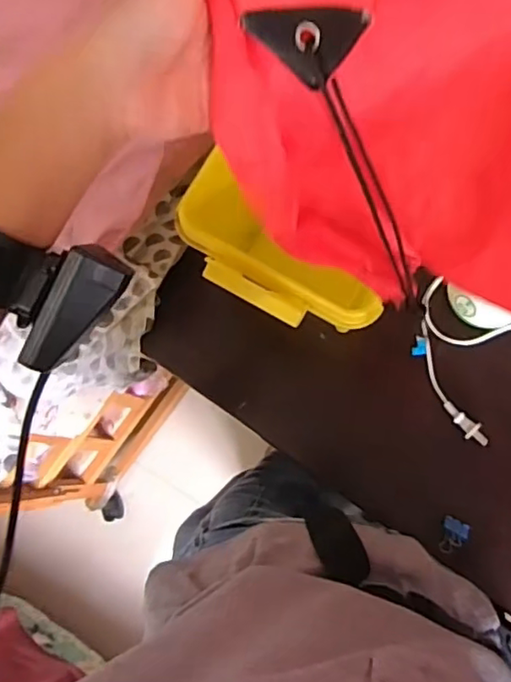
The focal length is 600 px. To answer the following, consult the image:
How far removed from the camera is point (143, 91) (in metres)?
0.298

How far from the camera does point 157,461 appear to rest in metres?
1.412

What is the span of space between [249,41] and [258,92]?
24 millimetres

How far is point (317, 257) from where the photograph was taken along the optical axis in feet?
1.361

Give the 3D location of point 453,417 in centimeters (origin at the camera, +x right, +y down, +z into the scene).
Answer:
(21.0, 8.1, 61.0)

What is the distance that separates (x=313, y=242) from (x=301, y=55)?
0.139 metres

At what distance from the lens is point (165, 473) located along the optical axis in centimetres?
140.3

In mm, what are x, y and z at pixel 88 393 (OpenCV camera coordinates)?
(-249, 79, 936)

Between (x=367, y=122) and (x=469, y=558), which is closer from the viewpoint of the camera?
(x=367, y=122)

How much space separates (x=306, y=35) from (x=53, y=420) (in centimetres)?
70.3

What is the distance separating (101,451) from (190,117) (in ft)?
3.217

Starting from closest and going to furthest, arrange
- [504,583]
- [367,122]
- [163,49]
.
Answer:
[163,49] < [367,122] < [504,583]

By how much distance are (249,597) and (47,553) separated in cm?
112.3

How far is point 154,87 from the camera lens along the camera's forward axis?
302 mm

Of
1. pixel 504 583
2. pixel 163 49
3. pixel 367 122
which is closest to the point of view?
pixel 163 49

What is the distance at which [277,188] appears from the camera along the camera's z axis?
0.336 m

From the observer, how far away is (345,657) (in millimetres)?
260

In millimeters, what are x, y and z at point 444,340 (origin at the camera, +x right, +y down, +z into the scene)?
(209, -1, 637)

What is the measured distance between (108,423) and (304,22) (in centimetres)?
100.6

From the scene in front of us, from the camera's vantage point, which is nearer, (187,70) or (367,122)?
(187,70)

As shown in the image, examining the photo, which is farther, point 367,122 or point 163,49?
point 367,122

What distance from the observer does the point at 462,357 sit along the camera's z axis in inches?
24.84

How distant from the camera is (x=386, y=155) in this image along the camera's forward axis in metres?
0.408
